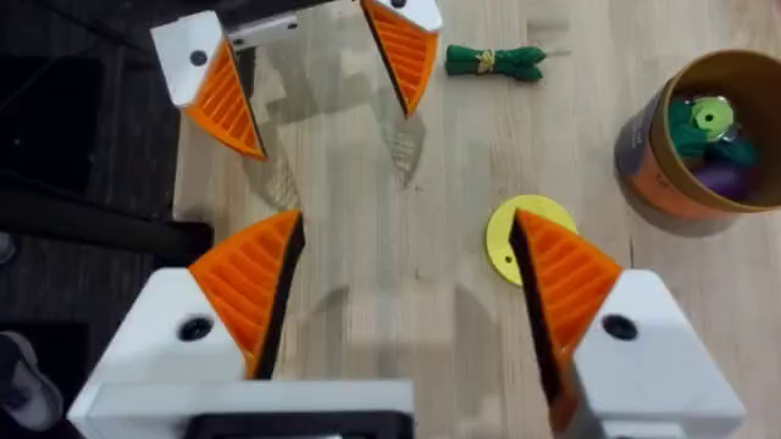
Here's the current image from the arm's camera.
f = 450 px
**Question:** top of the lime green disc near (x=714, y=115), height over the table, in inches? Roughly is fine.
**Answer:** 2 in

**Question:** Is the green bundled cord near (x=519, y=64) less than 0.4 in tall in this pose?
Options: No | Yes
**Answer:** No

